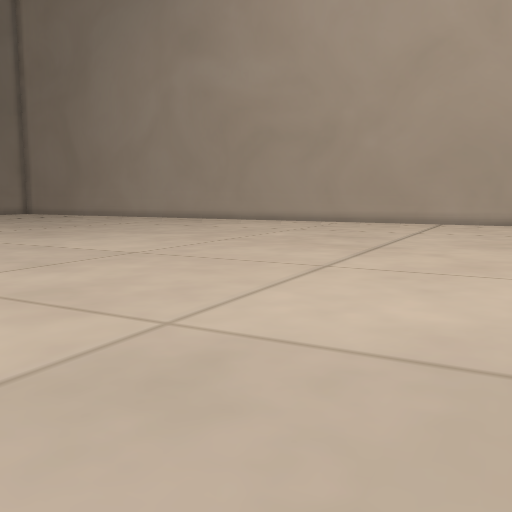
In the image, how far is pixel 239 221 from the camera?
163.8cm

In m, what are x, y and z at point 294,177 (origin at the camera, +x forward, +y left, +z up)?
(1.664, -0.132, 0.270)

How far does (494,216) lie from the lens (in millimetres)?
1384

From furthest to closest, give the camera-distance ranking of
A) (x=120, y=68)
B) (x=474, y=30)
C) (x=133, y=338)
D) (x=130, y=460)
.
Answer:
1. (x=120, y=68)
2. (x=474, y=30)
3. (x=133, y=338)
4. (x=130, y=460)

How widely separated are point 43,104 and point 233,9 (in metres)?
1.043

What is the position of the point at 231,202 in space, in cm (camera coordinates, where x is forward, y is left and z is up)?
(179.5, 9.1, 19.9)

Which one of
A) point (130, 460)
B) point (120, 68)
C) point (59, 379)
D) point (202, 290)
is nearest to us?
point (130, 460)

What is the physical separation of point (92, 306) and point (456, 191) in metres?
1.296

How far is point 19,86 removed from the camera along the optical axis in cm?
227.5

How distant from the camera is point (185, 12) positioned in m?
1.802

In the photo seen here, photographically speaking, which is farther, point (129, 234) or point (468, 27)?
point (468, 27)

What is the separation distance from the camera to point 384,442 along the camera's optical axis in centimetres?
16.4

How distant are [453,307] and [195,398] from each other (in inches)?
9.45

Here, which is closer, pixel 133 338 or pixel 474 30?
pixel 133 338

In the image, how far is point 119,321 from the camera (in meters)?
0.324

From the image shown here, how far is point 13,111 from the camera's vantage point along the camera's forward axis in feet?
7.399

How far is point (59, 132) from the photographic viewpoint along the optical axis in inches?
86.02

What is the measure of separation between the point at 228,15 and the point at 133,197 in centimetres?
79.6

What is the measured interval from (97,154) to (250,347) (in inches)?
78.94

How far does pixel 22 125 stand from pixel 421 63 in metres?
1.820

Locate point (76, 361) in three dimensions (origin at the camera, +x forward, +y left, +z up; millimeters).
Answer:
(245, 91, -53)

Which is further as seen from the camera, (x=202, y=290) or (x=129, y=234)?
(x=129, y=234)

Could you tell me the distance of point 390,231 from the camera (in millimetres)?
1163
